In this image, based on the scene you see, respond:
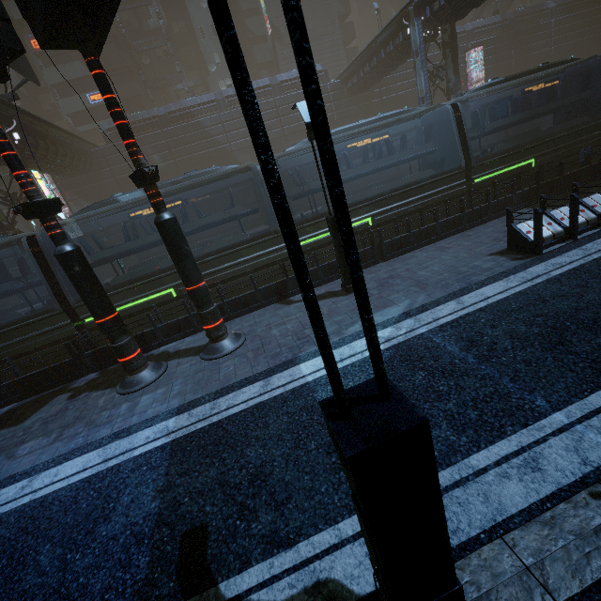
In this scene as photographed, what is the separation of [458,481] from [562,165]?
573 inches

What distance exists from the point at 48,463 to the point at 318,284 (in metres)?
8.69

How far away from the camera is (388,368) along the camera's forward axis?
5.87m

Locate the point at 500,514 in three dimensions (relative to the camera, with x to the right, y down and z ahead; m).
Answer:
(2.16, 2.30, 3.23)

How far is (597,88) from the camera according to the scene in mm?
14148

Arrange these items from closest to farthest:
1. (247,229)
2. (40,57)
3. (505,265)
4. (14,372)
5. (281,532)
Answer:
1. (281,532)
2. (505,265)
3. (14,372)
4. (247,229)
5. (40,57)

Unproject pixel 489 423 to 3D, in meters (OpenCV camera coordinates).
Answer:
(2.64, 1.71, 4.20)

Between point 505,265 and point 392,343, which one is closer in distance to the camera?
point 392,343

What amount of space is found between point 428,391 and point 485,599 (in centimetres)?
269

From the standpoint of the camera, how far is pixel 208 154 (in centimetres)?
3142

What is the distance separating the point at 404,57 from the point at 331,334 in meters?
28.4

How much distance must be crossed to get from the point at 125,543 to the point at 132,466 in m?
1.51

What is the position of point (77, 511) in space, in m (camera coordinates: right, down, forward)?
(-3.66, 3.46, 4.94)

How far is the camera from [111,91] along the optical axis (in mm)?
6555

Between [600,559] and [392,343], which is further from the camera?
[392,343]

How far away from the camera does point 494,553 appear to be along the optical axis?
9.58 ft

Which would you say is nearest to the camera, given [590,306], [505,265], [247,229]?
[590,306]

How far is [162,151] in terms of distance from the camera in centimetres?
3050

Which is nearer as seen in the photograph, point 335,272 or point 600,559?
point 600,559

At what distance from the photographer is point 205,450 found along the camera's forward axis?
5.34m

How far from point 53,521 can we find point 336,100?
38.9 m

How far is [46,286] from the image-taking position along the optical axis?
33.7ft

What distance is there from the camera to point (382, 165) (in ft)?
42.0
